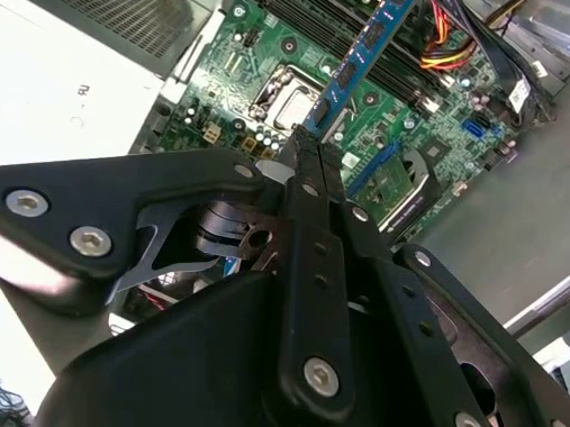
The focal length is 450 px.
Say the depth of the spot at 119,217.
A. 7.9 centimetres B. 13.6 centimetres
A. 7.9 centimetres

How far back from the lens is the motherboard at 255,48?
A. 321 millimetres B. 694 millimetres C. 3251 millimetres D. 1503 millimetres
A. 321 millimetres

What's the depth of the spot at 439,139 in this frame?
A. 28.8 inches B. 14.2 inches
B. 14.2 inches

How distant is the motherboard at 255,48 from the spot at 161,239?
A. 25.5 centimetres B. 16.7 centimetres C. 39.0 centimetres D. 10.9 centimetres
A. 25.5 centimetres

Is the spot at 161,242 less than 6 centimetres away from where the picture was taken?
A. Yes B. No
B. No

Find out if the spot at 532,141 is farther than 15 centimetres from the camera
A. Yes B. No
A. Yes

